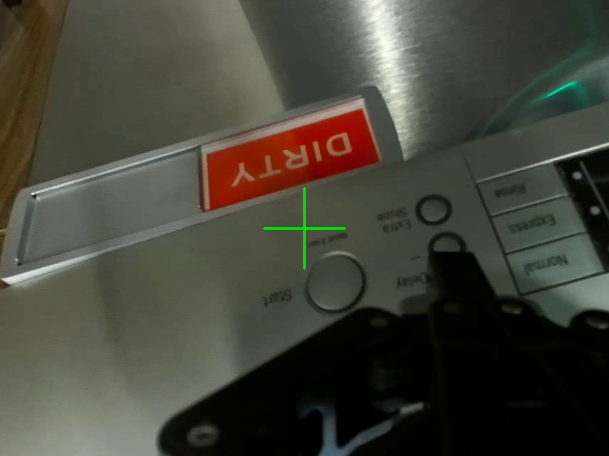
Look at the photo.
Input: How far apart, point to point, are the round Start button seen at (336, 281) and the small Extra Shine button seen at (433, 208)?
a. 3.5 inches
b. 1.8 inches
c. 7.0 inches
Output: b
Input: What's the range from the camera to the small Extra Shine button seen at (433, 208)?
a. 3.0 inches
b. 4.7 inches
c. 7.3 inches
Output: c
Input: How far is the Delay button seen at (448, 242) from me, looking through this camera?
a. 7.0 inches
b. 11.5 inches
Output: a
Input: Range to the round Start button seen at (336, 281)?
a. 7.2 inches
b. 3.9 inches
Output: a
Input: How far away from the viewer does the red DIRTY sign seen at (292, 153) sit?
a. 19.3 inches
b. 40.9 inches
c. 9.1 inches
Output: c
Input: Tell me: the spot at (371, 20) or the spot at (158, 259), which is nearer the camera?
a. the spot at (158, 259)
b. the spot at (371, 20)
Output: a
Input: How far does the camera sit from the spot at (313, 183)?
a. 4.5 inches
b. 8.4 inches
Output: b
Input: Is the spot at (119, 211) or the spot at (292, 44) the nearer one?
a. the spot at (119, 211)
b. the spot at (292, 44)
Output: a
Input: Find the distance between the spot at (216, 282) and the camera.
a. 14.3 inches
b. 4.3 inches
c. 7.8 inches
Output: c
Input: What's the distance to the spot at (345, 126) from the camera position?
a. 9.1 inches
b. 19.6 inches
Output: a
